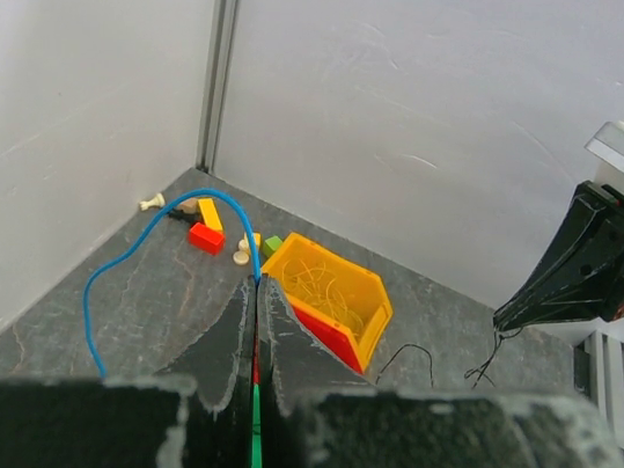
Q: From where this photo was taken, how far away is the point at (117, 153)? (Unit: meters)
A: ~0.67 m
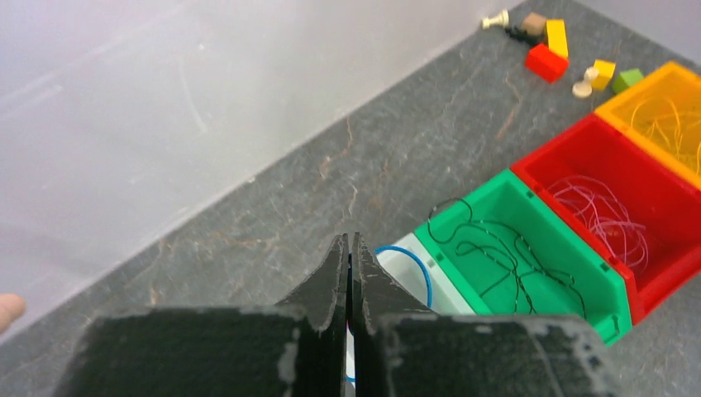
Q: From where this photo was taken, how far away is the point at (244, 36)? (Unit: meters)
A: ~0.35 m
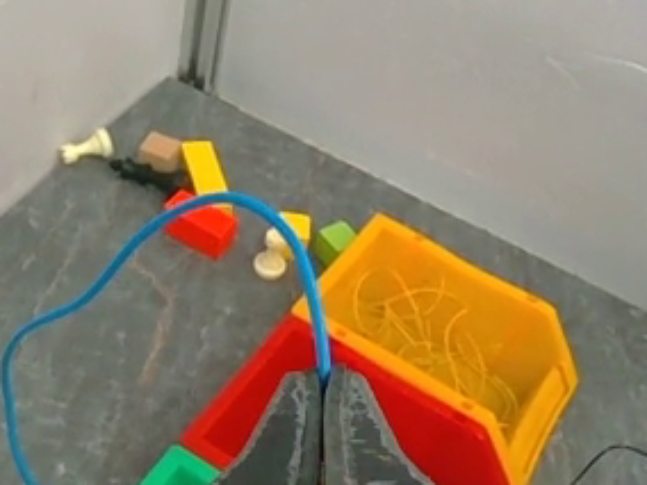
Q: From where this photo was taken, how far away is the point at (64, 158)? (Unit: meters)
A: ~0.77 m
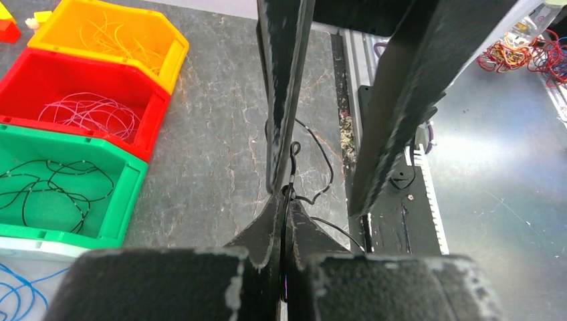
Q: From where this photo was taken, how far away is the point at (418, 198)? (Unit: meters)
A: ~0.48 m
